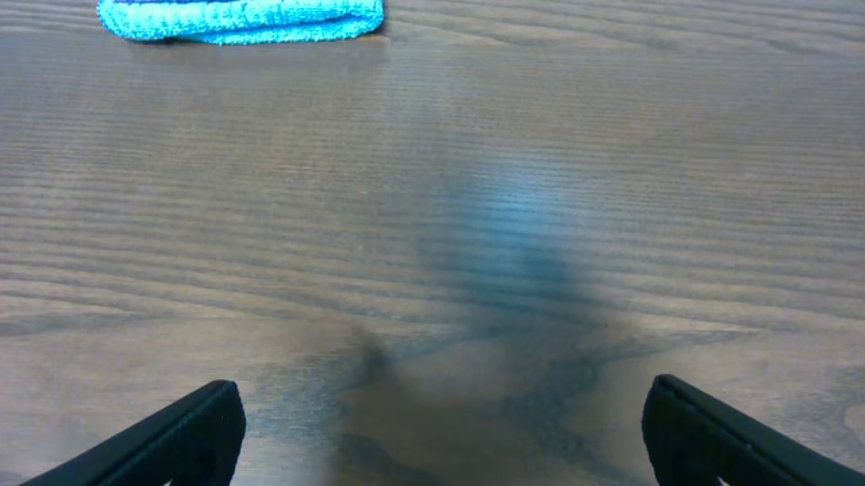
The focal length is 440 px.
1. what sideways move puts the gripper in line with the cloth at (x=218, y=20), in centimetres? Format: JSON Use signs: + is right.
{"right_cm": -12.6}
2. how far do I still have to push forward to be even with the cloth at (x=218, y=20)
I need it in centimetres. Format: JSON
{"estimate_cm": 21.2}
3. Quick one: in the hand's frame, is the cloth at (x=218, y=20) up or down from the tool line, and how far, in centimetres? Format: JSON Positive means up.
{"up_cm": 7.7}
